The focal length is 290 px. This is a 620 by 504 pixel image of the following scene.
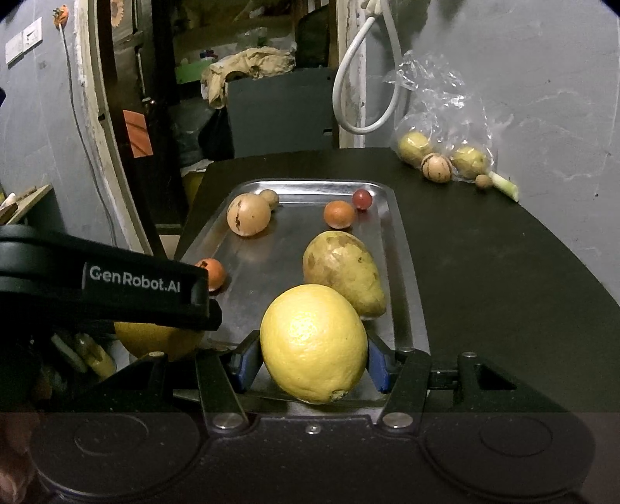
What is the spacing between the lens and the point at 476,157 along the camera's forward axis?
0.384 m

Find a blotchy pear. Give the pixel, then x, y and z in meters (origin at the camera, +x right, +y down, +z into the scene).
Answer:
(343,271), at (0.018, 0.003, 0.191)

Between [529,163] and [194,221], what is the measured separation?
0.480m

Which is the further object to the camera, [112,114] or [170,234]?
[170,234]

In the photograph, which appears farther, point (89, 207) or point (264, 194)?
point (89, 207)

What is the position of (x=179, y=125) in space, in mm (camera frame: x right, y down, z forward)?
(-803, -840, 1428)

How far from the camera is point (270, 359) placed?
0.117 meters

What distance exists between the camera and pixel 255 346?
0.119m

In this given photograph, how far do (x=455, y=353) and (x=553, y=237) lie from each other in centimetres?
26.9

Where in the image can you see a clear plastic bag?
(446, 128)

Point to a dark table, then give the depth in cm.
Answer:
(484, 264), 26.1 cm

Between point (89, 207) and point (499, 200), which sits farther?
point (89, 207)

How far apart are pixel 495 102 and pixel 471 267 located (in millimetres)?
320

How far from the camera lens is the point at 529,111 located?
0.289 m

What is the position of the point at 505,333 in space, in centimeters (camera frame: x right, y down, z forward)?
(15.4, 5.3, 19.5)

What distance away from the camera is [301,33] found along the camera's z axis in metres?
1.173

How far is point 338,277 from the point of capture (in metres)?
0.191

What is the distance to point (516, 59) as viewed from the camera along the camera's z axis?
0.877 ft

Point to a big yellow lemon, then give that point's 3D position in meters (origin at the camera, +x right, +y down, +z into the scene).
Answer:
(314, 343), at (0.000, 0.030, 0.111)

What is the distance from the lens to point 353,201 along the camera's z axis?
1.087 feet

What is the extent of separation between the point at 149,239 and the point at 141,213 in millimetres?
105
